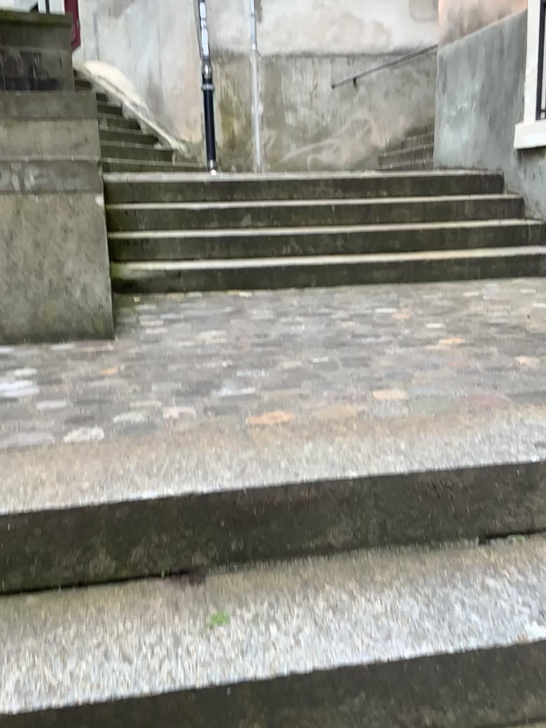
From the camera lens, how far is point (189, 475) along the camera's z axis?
152cm

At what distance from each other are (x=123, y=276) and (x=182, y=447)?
2.64 m

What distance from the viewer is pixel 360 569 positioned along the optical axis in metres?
1.45

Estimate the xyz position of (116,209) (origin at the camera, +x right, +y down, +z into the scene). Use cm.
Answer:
(-98, -97, 468)

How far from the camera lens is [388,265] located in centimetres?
440

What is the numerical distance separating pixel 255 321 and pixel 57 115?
1.46 metres

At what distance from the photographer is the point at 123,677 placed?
1.16 metres

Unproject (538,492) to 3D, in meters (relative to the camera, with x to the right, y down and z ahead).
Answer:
(0.54, 0.26, 1.52)

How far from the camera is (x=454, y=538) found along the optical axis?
4.98 feet

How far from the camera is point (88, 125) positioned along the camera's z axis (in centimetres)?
362

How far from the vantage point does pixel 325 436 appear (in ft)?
5.63

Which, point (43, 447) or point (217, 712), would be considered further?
point (43, 447)

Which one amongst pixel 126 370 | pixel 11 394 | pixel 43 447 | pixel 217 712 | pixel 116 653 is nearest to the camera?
pixel 217 712

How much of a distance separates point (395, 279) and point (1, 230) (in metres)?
2.31

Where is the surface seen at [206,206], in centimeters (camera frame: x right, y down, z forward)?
(-42, -101, 478)

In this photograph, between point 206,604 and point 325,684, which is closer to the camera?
point 325,684

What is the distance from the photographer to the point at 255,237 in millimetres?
4549

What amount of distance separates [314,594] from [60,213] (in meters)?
1.82

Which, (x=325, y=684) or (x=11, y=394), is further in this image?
(x=11, y=394)

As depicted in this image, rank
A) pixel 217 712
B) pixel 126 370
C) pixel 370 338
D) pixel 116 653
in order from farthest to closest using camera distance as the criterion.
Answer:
pixel 370 338 > pixel 126 370 > pixel 116 653 > pixel 217 712

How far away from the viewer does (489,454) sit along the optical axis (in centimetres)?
156

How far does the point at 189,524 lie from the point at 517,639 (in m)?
0.61

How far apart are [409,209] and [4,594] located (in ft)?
13.3
